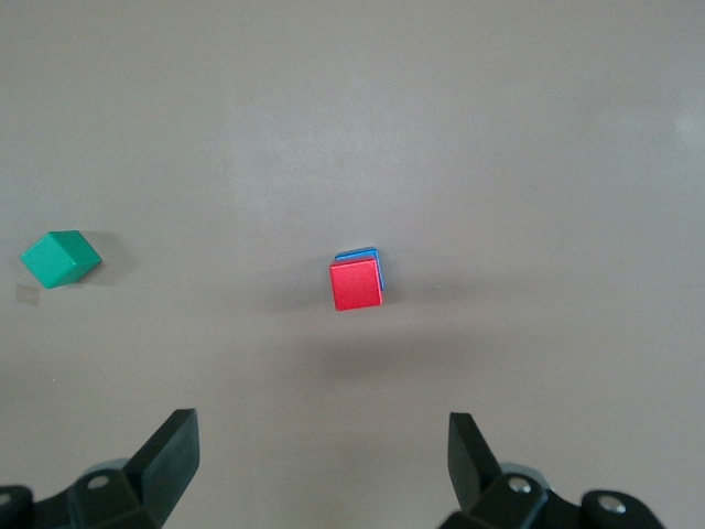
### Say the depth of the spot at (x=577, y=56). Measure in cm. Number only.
50.5

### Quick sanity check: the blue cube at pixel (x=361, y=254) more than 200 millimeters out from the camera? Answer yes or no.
yes

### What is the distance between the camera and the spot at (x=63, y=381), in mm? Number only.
562

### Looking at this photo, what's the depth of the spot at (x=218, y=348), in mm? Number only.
554

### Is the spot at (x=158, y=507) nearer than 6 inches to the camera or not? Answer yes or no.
yes

